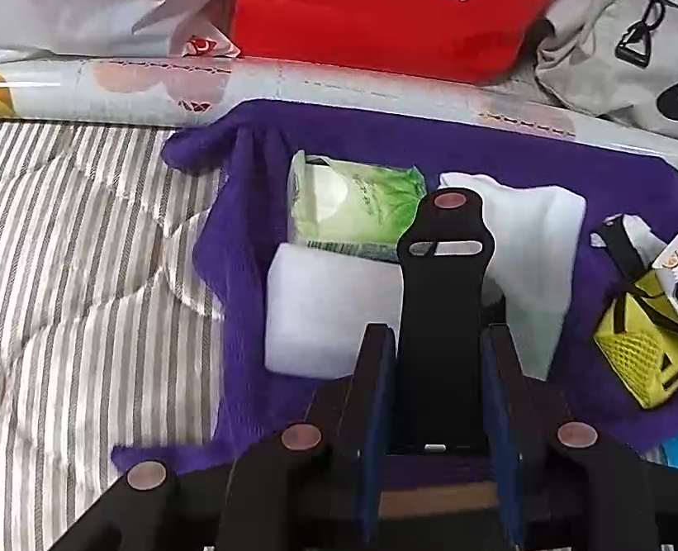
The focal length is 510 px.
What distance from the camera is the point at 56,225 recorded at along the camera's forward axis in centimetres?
24.8

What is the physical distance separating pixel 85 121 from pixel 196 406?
0.607 feet

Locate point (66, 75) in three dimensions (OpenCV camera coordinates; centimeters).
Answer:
(-16.7, -10.9, 25.3)

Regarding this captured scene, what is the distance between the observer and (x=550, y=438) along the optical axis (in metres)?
0.074

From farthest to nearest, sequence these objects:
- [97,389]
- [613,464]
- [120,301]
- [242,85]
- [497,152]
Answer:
1. [497,152]
2. [242,85]
3. [120,301]
4. [97,389]
5. [613,464]

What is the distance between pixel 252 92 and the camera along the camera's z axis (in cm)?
27.6

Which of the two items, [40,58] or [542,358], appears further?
[40,58]

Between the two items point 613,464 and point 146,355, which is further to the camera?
point 146,355

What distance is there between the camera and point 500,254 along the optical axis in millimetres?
215

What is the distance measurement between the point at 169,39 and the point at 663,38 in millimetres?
383

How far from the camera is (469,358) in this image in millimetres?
116

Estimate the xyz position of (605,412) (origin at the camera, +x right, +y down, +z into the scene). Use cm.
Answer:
(14.1, 8.0, 24.4)

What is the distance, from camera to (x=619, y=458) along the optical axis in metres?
0.065

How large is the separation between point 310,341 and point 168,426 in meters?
0.080

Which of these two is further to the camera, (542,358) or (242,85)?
(242,85)

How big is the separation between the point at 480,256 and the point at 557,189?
119 mm

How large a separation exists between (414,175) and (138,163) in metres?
0.164

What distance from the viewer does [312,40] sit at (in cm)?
33.7

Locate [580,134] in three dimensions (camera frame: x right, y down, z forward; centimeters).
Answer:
(17.6, -10.3, 33.3)

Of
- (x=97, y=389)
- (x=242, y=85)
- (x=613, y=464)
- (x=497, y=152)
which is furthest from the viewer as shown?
(x=497, y=152)

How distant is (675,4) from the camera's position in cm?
30.6

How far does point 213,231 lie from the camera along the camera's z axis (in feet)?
0.774

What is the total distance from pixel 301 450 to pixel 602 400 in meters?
0.233
